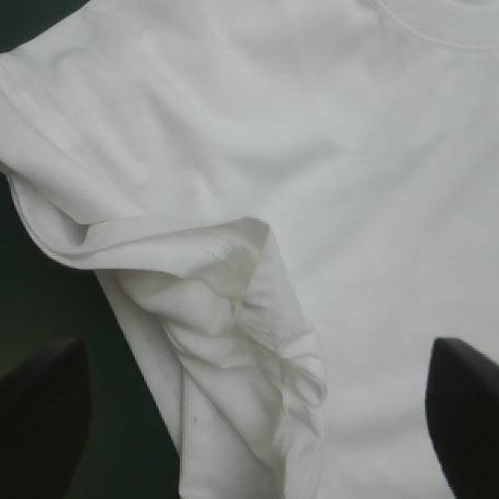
Question: How far are you from the T-shirt at (302, 191)? Measure from the fingertips.
Answer: about 16.1 centimeters

